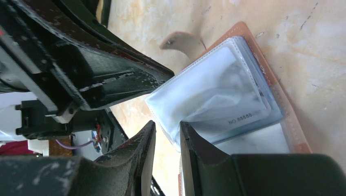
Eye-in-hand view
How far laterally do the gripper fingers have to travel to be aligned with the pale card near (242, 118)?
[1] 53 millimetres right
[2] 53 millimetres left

1

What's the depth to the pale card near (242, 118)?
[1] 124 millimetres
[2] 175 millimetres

1

